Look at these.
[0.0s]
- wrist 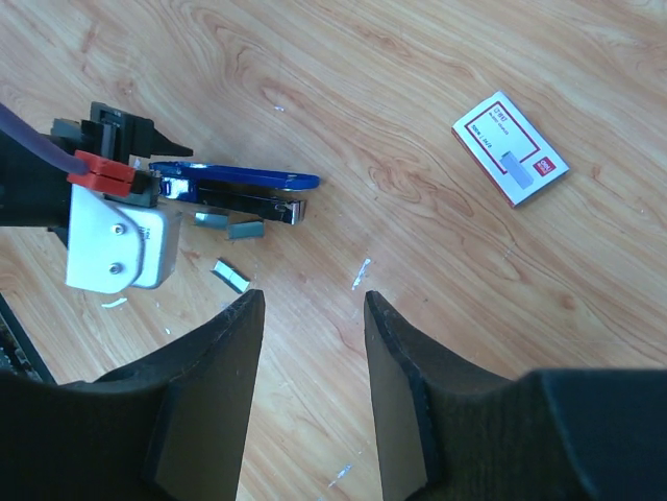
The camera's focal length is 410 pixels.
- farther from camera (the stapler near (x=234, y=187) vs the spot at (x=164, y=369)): the stapler near (x=234, y=187)
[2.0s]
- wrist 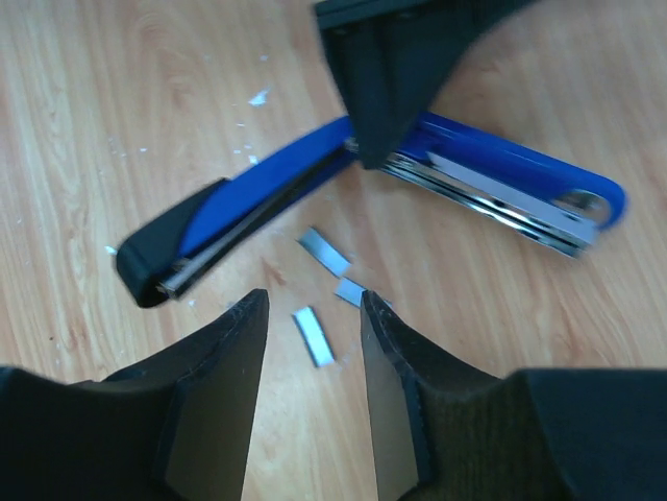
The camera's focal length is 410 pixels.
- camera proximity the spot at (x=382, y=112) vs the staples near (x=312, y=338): the spot at (x=382, y=112)
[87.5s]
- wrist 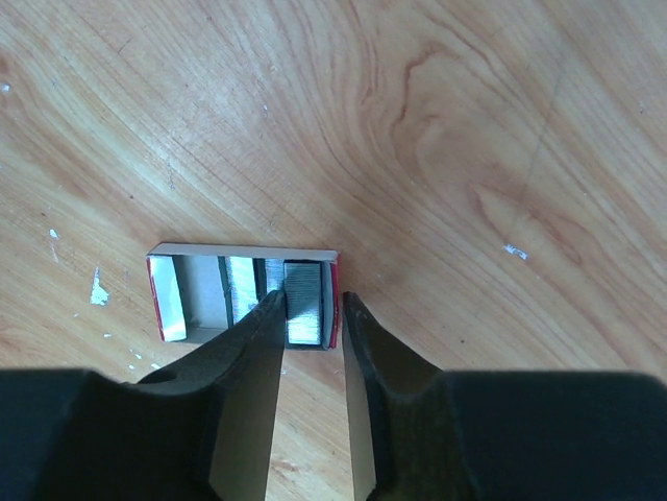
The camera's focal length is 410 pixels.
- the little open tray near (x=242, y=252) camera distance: 14.5cm
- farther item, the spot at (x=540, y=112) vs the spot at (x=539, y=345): the spot at (x=539, y=345)
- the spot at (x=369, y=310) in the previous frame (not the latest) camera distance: 12.5cm
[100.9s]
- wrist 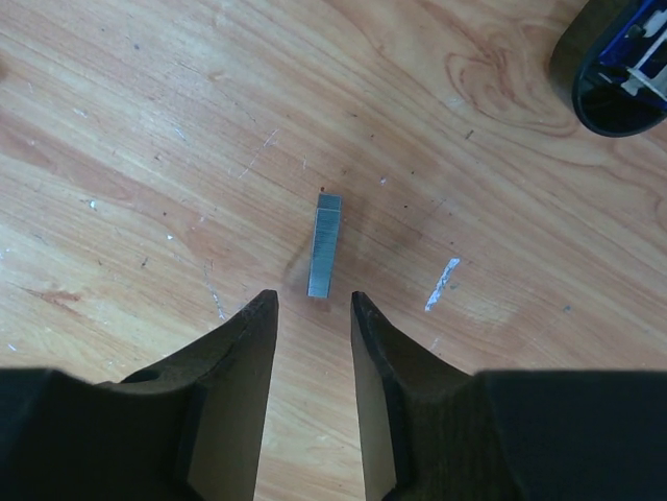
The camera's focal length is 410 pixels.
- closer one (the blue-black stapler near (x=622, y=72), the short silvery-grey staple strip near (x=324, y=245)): the blue-black stapler
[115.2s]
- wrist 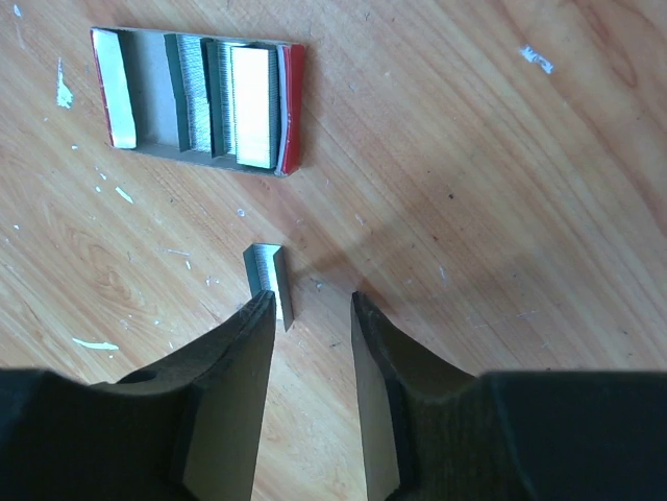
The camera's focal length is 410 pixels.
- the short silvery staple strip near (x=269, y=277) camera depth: 15.5cm
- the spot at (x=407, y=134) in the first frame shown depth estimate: 29.9cm
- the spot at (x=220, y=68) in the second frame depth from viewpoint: 27.4cm
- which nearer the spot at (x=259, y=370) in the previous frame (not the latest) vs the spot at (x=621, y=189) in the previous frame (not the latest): the spot at (x=259, y=370) in the previous frame (not the latest)
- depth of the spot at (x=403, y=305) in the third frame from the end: 15.3cm
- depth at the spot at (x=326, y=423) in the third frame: 18.2cm
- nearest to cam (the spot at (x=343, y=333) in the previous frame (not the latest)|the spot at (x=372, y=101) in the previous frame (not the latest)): the spot at (x=372, y=101) in the previous frame (not the latest)
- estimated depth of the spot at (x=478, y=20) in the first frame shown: 28.7cm
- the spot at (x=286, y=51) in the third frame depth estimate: 11.9cm
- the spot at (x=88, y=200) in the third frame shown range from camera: 14.5cm
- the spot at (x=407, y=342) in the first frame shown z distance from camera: 9.5cm
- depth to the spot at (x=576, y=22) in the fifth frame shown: 9.3cm
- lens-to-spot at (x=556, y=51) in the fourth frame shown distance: 11.1cm
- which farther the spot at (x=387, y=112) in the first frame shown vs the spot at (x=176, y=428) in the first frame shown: the spot at (x=387, y=112) in the first frame shown
